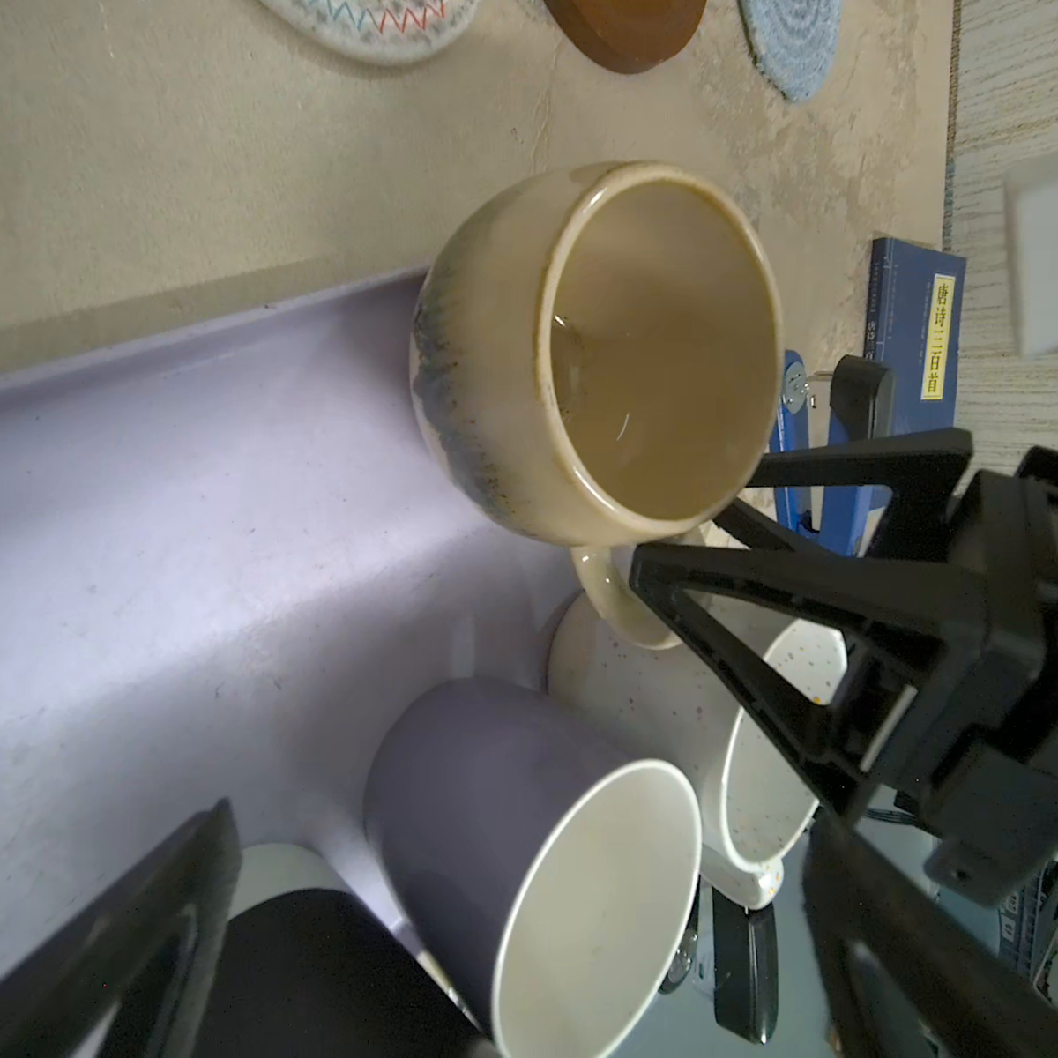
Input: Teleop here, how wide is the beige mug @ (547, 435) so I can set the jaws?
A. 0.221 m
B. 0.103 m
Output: B
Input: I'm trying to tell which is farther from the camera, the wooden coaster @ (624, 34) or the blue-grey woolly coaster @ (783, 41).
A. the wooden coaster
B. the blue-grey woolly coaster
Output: B
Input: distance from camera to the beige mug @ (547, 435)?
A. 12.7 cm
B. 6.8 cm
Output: A
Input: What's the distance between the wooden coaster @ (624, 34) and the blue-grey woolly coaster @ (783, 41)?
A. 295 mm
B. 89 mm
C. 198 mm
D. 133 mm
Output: D
